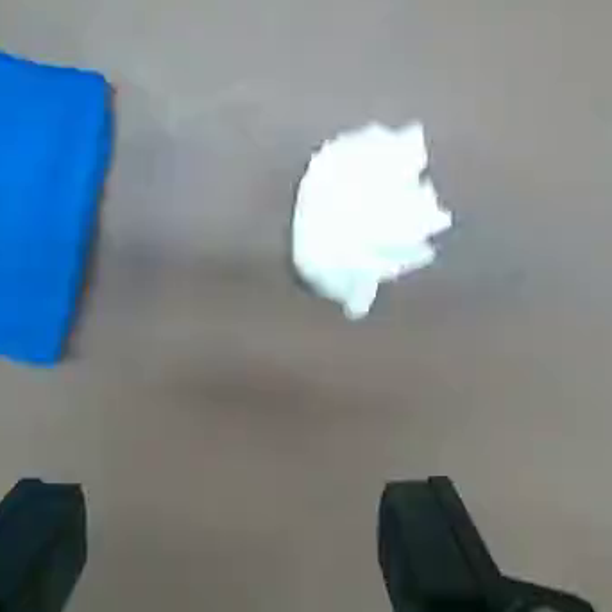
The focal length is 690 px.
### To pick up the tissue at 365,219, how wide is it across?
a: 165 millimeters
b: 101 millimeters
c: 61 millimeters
b

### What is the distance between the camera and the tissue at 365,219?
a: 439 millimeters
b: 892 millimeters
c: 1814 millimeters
a

